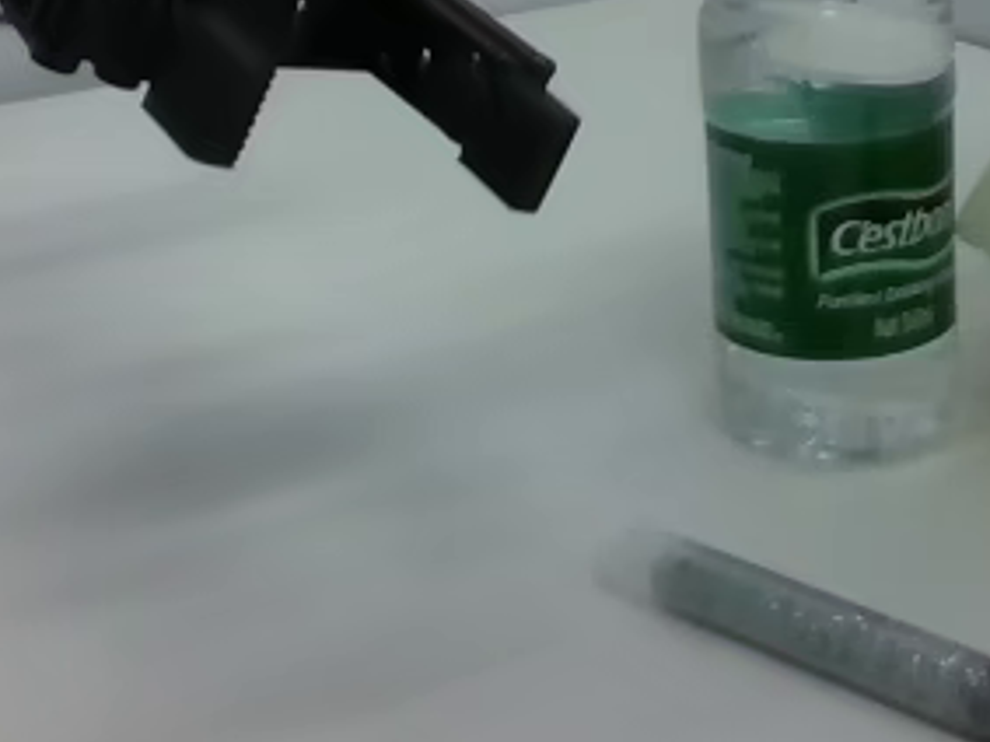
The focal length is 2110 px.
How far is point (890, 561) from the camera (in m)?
0.456
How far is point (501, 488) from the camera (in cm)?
50.3
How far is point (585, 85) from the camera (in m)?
0.860
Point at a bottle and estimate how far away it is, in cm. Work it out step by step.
Pixel: (827, 40)
Opposite edges: (704, 80), (953, 80)
Span in the image = 953 - 704 = 249 px
Actual span: about 5.7 cm
Depth = focal length * actual span / span in the image = 2110 * 5.7 / 249 = 48.3 cm
